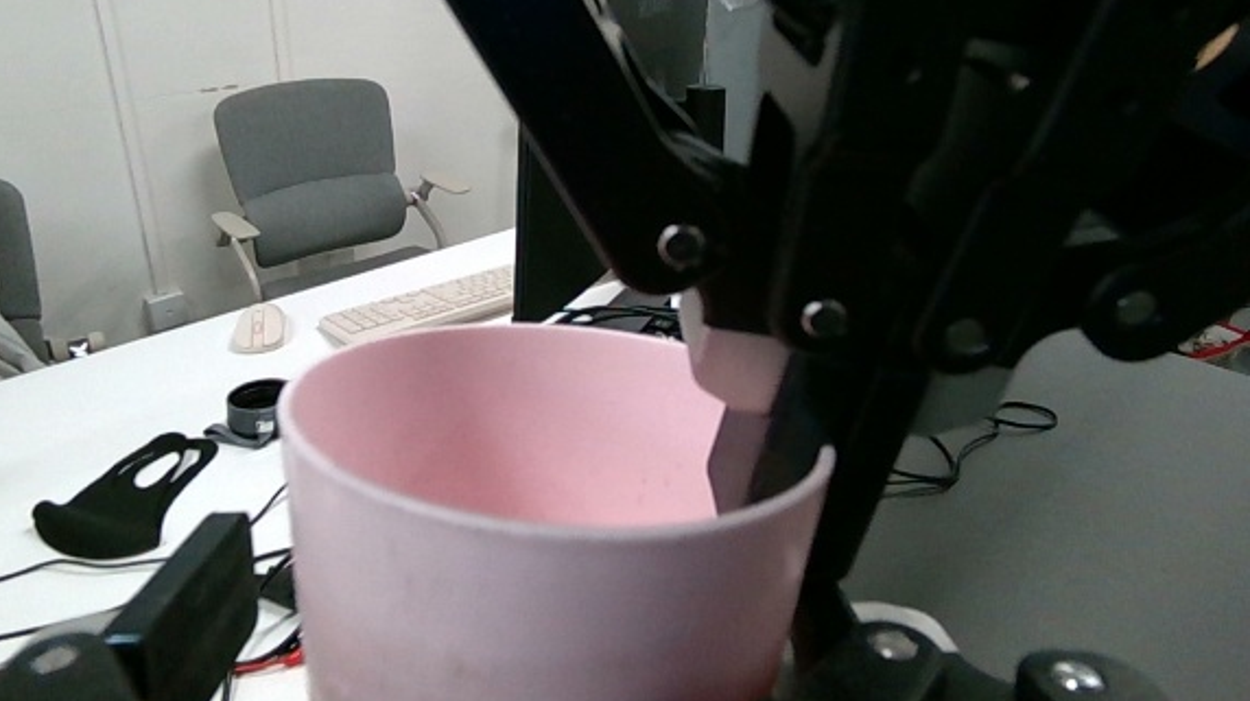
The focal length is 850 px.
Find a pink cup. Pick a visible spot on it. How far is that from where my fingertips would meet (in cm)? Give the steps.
Where the fingertips would meet: at (504, 562), depth ~ 16.4 cm
Pink cup: at (529, 584), depth ~ 8.9 cm
Ahead = object depth - fingertip depth = 8.9 - 16.4 = -7.5 cm
Right of the fingertips ~ 0.7 cm
Down from the fingertips ~ -2.6 cm
Total distance = sqrt(ahead**2 + right**2 + down**2) = sqrt((-7.5)**2 + 0.7**2 + (-2.6)**2) = 8.0 cm
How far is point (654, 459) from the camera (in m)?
0.157
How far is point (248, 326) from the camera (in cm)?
110.5
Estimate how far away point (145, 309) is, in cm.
215.5
